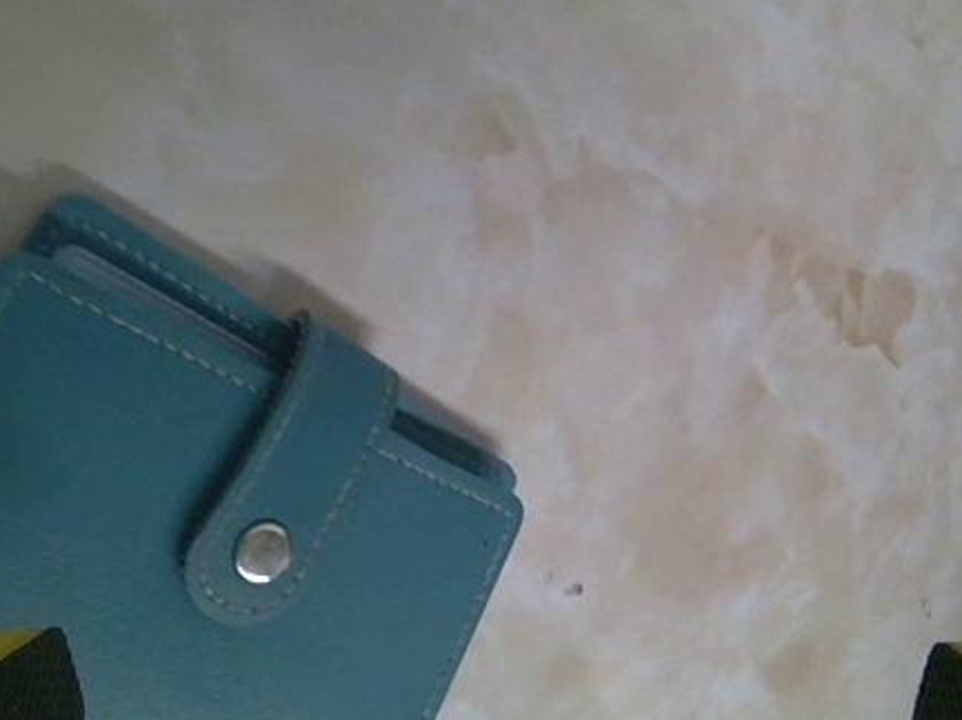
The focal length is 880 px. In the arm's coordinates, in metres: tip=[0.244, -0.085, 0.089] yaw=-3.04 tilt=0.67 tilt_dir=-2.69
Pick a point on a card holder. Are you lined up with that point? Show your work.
Card holder: pixel (169, 552)
Going straight down, the gripper lands at: (278, 503)
Error right in the image ≈ -0.017 m
Error up in the image ≈ -0.005 m
Image right, in the arm's axes = (cos(yaw), sin(yaw)) = (cos(-3.04), sin(-3.04)) = (-0.995, -0.101)
Image up, in the arm's axes = (-sin(yaw), cos(yaw)) = (0.101, -0.995)
Move = error right × image right + error up × image up = -0.017 × (-0.995, -0.101) + (-0.005) × (0.101, -0.995) = (0.016, 0.007) m
New position = tip + move = (0.244, -0.085) + (0.016, 0.007) = (0.260, -0.078) m
Distance to move = √(0.016² + 0.007²) = 0.017 m
Lined up (within 0.02 m)? 0.017 < 0.02, so yes
